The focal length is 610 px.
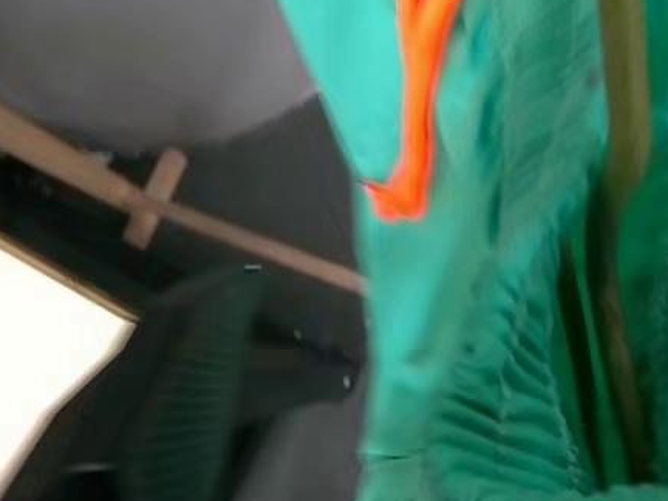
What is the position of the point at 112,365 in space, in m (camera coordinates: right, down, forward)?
(-0.027, 0.014, 0.077)

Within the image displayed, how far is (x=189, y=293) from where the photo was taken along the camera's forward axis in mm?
89

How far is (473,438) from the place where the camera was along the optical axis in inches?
2.84

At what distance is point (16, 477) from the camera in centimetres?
6.8

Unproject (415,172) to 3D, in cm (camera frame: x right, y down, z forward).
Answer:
(1.8, -1.7, 13.5)

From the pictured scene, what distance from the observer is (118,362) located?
77mm

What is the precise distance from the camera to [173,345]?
79mm

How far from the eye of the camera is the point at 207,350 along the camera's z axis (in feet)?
0.281

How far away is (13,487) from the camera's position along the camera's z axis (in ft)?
0.219

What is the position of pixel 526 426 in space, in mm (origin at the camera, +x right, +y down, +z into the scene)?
(23, 21, 73)

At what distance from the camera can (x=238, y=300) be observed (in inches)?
3.76

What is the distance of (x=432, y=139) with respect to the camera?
126mm

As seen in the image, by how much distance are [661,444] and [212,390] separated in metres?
0.058
